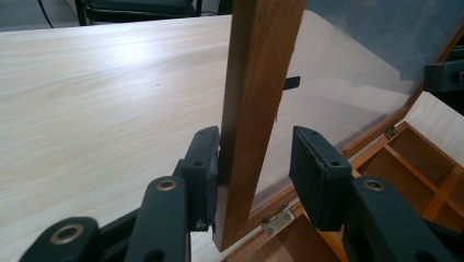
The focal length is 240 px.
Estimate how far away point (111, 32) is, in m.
0.312
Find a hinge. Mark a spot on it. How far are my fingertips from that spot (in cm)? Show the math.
Where the fingertips would meet: at (252, 146), depth: about 11.4 cm
Hinge: at (276, 221), depth: about 15.2 cm
Ahead = object depth - fingertip depth = 15.2 - 11.4 = 3.8 cm
Right of the fingertips: about 1.9 cm
Down from the fingertips: about 5.0 cm
Distance = sqrt(ahead^2 + right^2 + down^2) = sqrt(3.8^2 + 1.9^2 + 5.0^2) = 6.6 cm
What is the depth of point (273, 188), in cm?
14.6
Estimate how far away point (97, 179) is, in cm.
18.8
